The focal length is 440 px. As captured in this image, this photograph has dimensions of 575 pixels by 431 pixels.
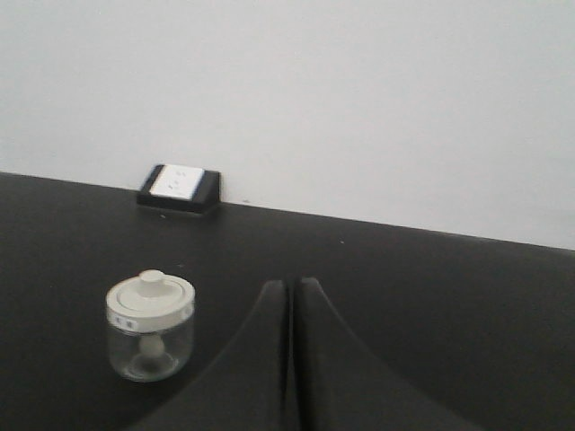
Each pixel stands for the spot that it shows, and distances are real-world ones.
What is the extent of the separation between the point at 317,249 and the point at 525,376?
36.5cm

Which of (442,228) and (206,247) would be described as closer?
(206,247)

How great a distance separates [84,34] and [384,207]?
713mm

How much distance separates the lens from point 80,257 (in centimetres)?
68.1

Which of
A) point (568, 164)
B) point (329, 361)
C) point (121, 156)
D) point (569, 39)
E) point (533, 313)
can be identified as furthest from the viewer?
point (121, 156)

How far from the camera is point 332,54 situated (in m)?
0.82

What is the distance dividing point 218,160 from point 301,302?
86.3 centimetres

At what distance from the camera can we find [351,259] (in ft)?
2.42

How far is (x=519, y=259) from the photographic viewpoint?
78.8 centimetres

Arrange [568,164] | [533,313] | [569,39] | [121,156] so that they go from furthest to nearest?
[121,156] → [568,164] → [569,39] → [533,313]

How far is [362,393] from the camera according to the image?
0.07 metres

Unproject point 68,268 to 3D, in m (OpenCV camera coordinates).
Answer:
(-0.316, 0.098, 0.646)

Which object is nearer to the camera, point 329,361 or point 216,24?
point 329,361

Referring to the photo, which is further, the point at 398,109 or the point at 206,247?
the point at 398,109

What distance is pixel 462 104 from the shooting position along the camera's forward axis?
2.629 feet

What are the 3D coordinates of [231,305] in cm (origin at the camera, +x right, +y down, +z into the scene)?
(-7.3, 13.7, 57.8)

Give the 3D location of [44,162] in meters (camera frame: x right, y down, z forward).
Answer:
(-0.571, -0.091, 1.051)

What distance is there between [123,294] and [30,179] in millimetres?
768

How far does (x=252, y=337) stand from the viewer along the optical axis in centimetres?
8.6

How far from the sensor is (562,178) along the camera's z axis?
80.7 centimetres

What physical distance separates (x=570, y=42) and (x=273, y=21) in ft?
1.65

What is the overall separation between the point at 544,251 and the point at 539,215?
67 millimetres

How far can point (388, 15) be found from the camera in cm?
77.9
